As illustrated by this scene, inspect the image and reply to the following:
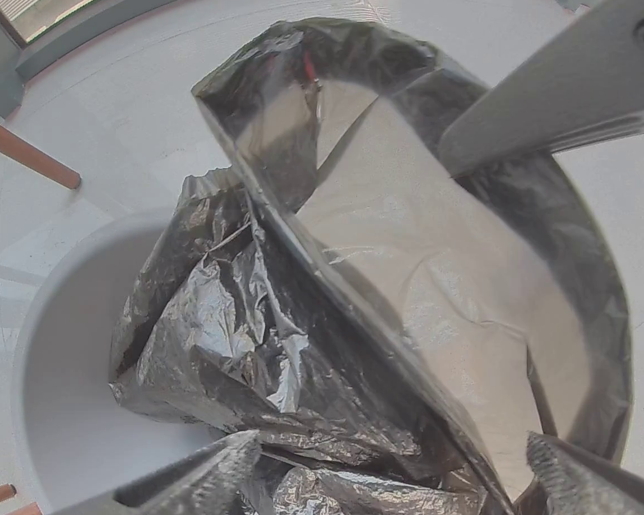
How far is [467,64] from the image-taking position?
0.434 metres

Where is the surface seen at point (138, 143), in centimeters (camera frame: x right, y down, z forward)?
(-28.3, -17.6, 41.1)

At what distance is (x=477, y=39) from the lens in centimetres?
45.1

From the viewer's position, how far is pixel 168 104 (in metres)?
0.424

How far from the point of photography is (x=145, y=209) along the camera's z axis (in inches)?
15.18

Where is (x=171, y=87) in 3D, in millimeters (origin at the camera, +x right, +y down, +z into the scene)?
(-252, -277, 432)

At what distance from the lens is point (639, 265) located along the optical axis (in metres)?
0.345

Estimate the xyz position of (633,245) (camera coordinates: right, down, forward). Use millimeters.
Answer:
(569, -46, 354)

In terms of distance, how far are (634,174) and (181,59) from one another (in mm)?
895

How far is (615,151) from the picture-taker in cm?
39.6

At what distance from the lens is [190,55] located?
0.448 m

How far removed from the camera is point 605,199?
374 millimetres

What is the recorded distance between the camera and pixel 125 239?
370 mm
